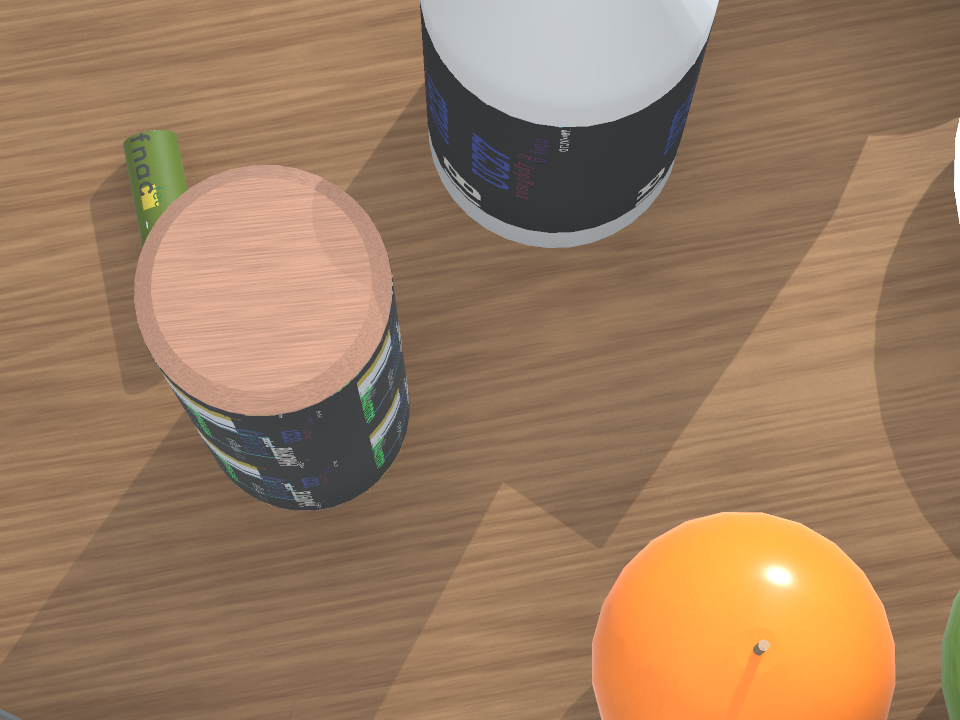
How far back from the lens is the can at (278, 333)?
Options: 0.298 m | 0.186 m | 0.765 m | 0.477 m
0.477 m
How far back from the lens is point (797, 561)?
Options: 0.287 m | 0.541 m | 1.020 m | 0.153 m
0.541 m
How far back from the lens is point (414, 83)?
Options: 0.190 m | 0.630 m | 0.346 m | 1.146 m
0.630 m
